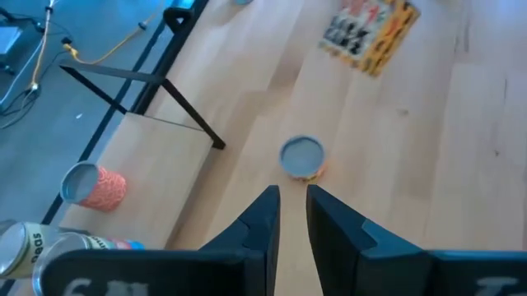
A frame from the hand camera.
**Question:** Would you say the can at (72,242) is left or right of the gripper? Tell me briefly.
**Answer:** left

**Question:** In image space from the wrist cam, does the gripper go up or down toward the can at (72,242)? Tell me briefly.
**Answer:** I'd say down.

**Question:** what depth is the can at (72,242) at
Answer in cm. Tell me briefly.
**Answer:** 29.4 cm or so.

